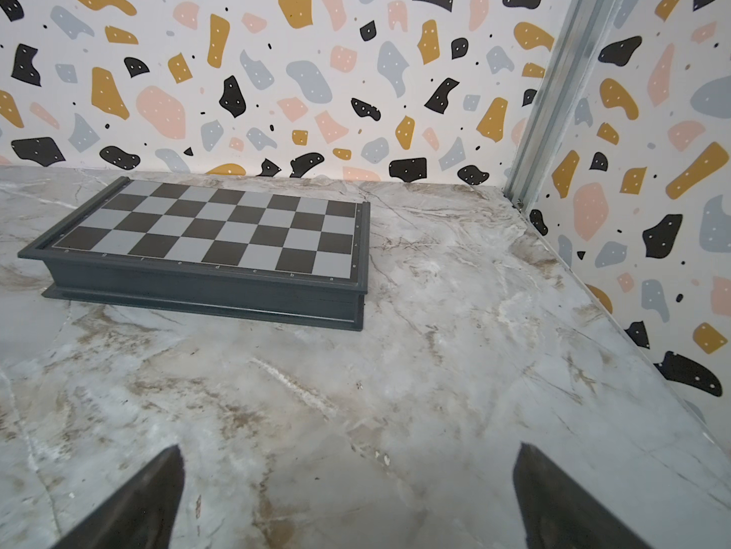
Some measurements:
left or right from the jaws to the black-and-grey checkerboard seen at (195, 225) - left
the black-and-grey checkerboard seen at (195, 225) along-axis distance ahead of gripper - 0.203 meters
